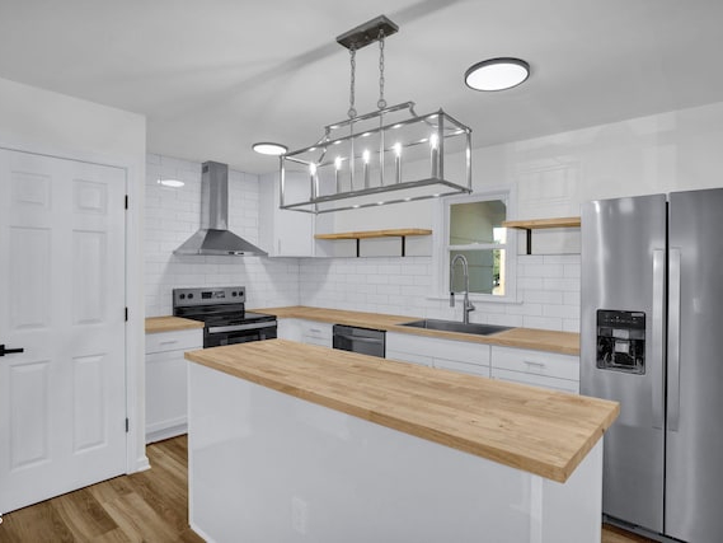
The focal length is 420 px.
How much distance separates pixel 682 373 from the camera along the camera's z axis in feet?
7.07

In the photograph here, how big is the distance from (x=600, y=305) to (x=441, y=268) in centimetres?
170

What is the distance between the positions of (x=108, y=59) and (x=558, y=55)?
2259mm

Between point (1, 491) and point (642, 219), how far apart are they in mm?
3907

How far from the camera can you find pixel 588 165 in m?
3.11

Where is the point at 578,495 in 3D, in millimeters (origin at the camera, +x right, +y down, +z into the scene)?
(662, 681, 1268)

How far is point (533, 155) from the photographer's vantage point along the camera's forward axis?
11.1 ft

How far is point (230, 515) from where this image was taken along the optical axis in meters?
2.04

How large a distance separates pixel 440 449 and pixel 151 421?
2.93m

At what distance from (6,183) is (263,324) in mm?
2251

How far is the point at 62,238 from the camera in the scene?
262cm

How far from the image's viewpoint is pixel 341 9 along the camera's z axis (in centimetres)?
172

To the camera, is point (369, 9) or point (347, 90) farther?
point (347, 90)

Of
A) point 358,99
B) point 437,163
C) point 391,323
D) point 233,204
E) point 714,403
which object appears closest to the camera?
point 437,163

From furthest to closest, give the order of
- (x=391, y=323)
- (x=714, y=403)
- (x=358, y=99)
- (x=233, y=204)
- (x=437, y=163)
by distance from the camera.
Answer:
(x=233, y=204)
(x=391, y=323)
(x=358, y=99)
(x=714, y=403)
(x=437, y=163)

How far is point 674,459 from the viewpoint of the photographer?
2.18 metres

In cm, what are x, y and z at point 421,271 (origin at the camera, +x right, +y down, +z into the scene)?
(59, 0, 410)

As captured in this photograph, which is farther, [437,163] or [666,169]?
[666,169]

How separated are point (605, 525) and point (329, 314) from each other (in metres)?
2.78

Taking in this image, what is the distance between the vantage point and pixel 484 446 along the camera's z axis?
1.09 metres

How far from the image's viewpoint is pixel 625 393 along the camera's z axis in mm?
2323

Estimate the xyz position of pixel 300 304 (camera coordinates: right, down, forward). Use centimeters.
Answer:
(-76, 41, 525)

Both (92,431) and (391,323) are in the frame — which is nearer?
(92,431)
